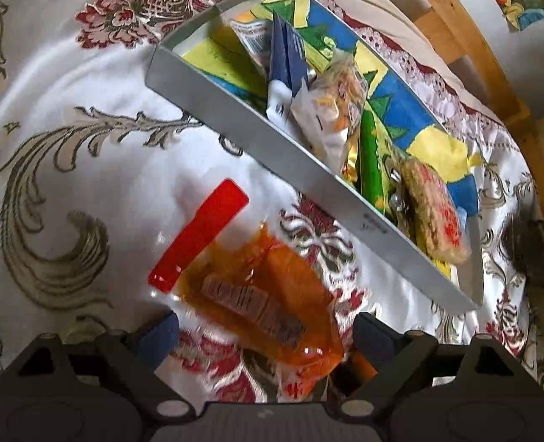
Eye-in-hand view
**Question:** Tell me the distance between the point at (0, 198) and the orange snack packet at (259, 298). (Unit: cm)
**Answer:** 13.0 cm.

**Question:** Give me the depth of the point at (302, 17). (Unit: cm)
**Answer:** 31.6 cm.

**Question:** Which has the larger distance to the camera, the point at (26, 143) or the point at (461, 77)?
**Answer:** The point at (461, 77).

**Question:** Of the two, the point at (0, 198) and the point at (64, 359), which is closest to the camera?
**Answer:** The point at (64, 359).

